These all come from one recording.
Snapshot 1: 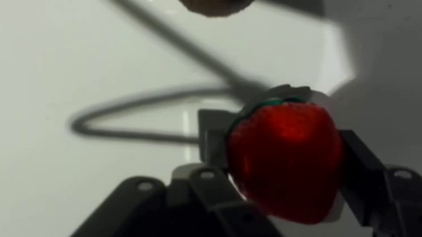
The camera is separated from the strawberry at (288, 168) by 5.7 in.
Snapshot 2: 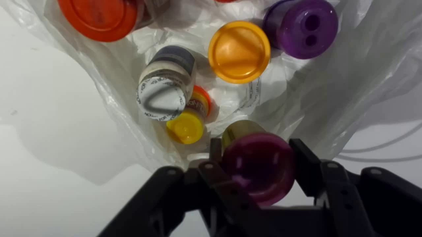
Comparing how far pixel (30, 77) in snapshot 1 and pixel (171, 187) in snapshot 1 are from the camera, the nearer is pixel (171, 187) in snapshot 1.
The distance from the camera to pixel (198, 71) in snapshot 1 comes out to 6.9 in.
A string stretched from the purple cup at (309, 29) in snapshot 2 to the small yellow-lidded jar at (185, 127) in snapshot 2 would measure 5.4 in.
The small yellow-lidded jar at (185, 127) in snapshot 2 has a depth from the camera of 9.4 in.
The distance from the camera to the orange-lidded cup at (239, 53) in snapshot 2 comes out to 7.8 in.
